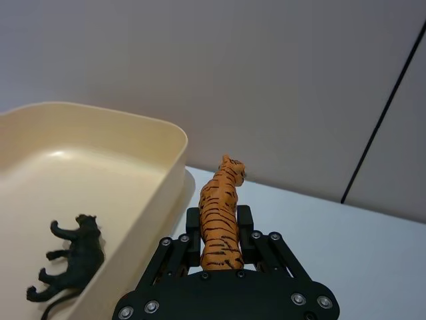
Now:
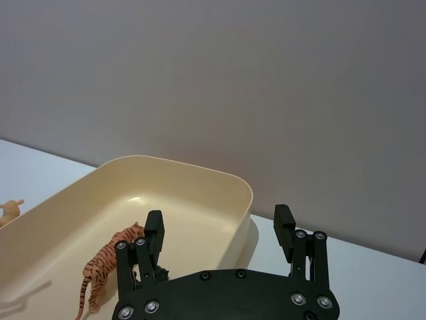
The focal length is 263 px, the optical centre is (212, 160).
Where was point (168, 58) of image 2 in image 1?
out of view
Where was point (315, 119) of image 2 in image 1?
[251, 58]
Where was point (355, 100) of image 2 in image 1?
[289, 38]
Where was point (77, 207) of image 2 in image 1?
out of view
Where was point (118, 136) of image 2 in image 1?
[33, 81]
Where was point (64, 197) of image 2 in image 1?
out of view
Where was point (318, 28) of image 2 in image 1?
out of view
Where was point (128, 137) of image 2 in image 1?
[45, 83]
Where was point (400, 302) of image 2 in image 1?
[320, 235]
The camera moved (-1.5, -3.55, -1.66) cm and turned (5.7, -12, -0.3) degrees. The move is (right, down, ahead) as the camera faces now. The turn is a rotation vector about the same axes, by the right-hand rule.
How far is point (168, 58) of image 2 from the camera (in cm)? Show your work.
Same point in image 1: out of view, so can't triangulate
Depth ≈ 34.7 cm
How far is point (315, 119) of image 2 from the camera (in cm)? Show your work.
Same point in image 1: (251, 58)
Lens distortion: small
Without the rotation = (251, 58) rotated by (-5.7, 12, 0.3) degrees = (308, 83)
Shift in y = 83 − 119 = -36 px
Pixels from centre = 83 − 160 = -77 px
Depth = (focal length × move down − pixels from centre × move ahead) ÷ shift = (263 × (-3.55) − (-77) × (-1.66)) ÷ (-36) = (-933.65 − 127.82) ÷ (-36) = -1061.47 ÷ (-36) = 29.5 cm
